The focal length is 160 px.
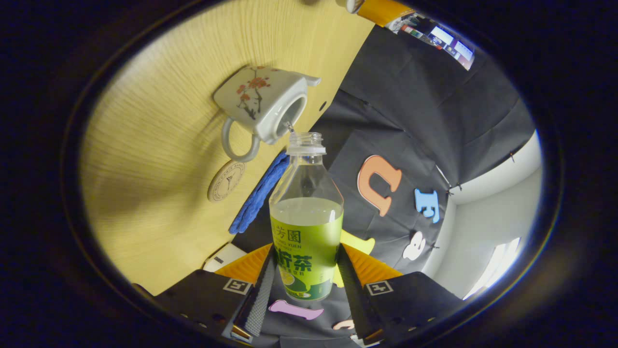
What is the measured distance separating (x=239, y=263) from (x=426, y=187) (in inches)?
54.03

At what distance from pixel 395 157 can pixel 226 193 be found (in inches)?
40.57

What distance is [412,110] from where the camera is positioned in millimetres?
800

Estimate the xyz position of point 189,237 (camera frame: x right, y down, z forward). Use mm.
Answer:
(-241, 134, 216)

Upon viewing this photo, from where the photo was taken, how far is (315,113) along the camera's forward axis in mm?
612

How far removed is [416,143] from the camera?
1.009 m

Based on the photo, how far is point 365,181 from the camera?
32.50 inches

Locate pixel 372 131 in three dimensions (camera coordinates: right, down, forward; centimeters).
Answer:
(41.2, -34.7, 92.9)

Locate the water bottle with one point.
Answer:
(306,227)

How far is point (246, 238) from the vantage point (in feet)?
1.934

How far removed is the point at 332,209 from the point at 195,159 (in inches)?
6.60

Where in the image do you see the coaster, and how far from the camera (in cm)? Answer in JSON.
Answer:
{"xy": [226, 181], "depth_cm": 24.8}

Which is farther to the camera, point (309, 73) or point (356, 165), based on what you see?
point (356, 165)

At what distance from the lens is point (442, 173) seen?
3.568 feet

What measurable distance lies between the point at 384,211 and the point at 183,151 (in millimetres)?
938

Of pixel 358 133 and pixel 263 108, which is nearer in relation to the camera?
pixel 263 108

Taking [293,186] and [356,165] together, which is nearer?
[293,186]

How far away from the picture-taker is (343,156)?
32.39 inches

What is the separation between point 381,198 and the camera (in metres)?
0.834
